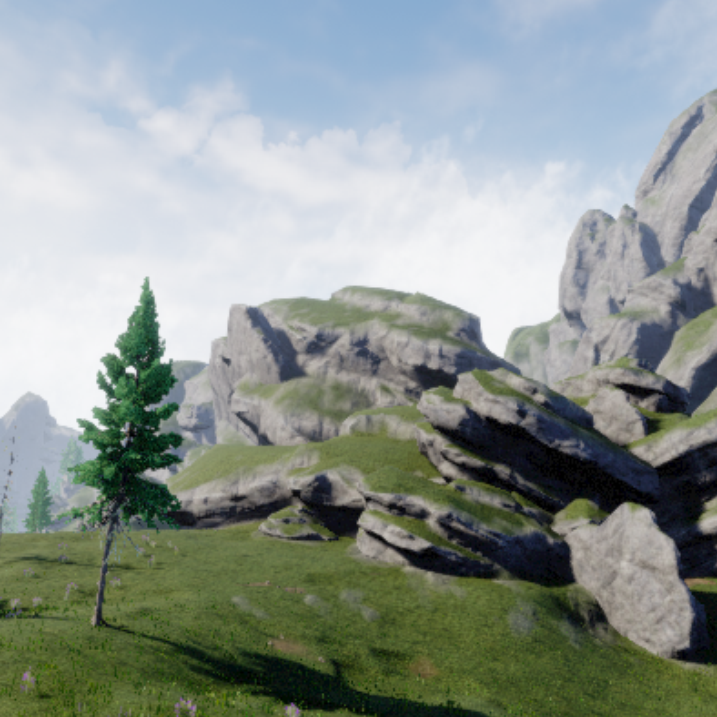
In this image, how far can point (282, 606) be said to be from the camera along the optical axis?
33.2 metres

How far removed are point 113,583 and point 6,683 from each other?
16.6 m

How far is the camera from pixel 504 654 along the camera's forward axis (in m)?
34.0

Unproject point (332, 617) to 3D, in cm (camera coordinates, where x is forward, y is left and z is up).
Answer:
(3353, 173, -1471)

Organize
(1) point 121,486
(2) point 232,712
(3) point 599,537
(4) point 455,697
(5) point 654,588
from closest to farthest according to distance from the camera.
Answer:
1. (2) point 232,712
2. (1) point 121,486
3. (4) point 455,697
4. (5) point 654,588
5. (3) point 599,537

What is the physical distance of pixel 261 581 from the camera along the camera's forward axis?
36679 millimetres

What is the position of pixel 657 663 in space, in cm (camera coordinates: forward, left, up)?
(3738, -1722, -1794)

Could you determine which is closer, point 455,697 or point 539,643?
point 455,697

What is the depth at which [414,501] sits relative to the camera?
148 feet

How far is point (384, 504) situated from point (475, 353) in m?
33.5

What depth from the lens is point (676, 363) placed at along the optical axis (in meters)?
83.7

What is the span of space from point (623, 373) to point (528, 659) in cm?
3254

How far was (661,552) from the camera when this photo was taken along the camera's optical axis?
40693 mm

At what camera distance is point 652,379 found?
57972 millimetres

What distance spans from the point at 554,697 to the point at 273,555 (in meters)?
19.6

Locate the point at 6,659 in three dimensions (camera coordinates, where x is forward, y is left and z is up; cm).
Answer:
(1864, 1191, -1018)

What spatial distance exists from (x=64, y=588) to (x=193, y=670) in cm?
1352

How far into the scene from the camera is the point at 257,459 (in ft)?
193

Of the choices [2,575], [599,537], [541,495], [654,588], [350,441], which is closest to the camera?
[2,575]

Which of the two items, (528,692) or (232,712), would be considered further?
(528,692)

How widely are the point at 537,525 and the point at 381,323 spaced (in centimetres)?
3859

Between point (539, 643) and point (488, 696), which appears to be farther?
point (539, 643)

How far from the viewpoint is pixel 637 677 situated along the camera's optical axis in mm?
35800
